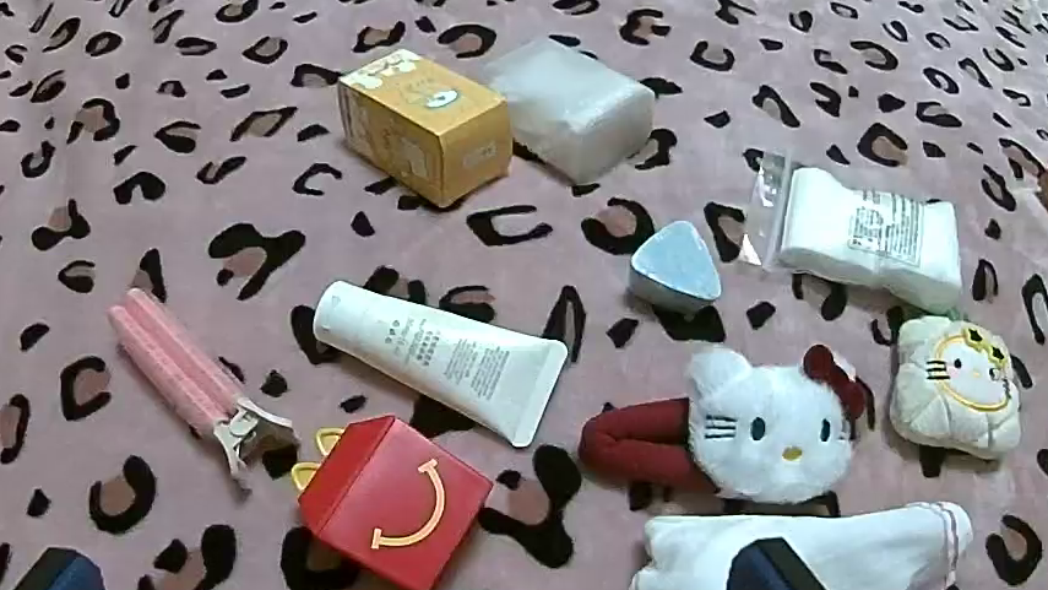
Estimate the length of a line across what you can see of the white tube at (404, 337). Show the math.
Actual size ≈ 10.5 cm
Edge pixels: (318, 301), (548, 398)
Size in pixels = √((548 − 318)² + (398 − 301)²) = 250 px
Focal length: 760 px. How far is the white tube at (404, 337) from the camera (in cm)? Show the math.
Distance from the camera = focal length × actual size / size in pixels = 760 × 10.5 / 250 = 31.9 cm
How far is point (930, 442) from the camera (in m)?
0.279
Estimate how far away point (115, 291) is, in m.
0.359
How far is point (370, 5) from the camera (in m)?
0.483
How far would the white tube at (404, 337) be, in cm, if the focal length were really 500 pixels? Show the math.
Distance from the camera = focal length × actual size / size in pixels = 500 × 10.5 / 250 = 21.0 cm
